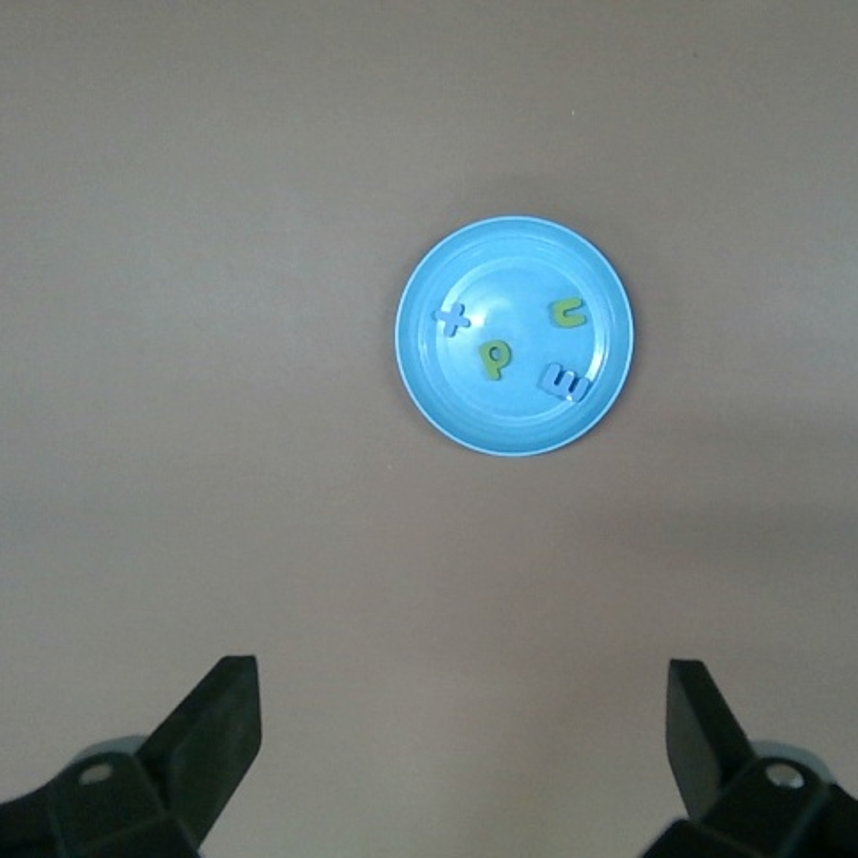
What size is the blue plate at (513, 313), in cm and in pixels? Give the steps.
Physical size ~ 19.8 cm
Edge pixels: (514, 217), (514, 454)
Apparent size = 454 - 217 = 237 px
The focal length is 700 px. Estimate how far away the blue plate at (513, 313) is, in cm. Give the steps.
Distance from the camera = focal length * physical size / apparent size = 700 * 19.8 / 237 = 58.5 cm
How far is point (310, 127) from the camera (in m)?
0.587
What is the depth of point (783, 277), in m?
0.589
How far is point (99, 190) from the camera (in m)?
0.599
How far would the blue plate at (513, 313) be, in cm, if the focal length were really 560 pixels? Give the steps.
Distance from the camera = focal length * physical size / apparent size = 560 * 19.8 / 237 = 46.8 cm
